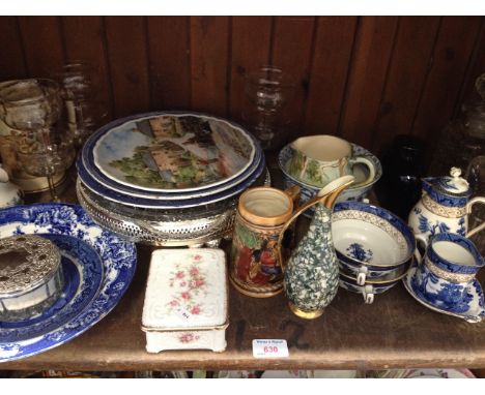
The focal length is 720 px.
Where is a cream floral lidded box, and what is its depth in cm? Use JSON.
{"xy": [186, 300], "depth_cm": 91.3}
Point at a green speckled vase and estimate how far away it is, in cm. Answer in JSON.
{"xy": [315, 257], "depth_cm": 90.8}
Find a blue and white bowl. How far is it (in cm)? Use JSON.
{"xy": [347, 192], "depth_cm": 109.8}
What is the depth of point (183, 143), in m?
1.123
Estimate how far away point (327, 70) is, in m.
1.219
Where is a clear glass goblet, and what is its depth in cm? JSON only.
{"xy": [82, 98], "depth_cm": 122.6}
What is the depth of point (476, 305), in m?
0.973
